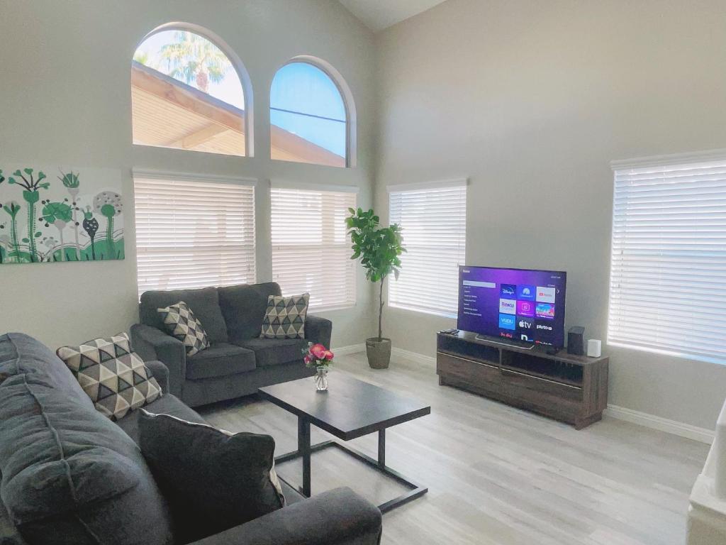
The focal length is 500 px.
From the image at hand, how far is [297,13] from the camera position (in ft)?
17.5

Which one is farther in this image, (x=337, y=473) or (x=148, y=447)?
(x=337, y=473)

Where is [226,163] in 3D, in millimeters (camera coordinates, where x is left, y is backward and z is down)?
(1346, -4969, -1073)

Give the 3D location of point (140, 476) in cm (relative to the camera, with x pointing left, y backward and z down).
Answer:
(59, -133, 54)

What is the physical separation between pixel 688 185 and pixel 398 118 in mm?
3127

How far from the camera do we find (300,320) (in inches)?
185

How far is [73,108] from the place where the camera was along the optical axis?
13.5 feet

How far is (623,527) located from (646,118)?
2.81 m

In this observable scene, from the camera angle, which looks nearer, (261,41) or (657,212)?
(657,212)

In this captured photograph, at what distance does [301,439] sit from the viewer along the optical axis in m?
3.07

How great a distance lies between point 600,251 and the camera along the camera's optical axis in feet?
13.2

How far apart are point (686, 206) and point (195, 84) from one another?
434cm

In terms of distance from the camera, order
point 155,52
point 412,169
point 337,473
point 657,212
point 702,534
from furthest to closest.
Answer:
point 412,169, point 155,52, point 657,212, point 337,473, point 702,534

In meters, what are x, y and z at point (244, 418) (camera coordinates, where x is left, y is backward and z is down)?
(0.94, -3.99, 1.15)

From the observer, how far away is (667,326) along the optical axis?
371cm

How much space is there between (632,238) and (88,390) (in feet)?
12.5

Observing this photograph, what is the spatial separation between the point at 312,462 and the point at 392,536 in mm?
934

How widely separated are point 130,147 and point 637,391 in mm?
4625

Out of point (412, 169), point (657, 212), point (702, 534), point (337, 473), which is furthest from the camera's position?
point (412, 169)

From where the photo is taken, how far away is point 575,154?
4.15 metres

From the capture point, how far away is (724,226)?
3.39 metres

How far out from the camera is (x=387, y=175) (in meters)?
5.96

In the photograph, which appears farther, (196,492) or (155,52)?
(155,52)
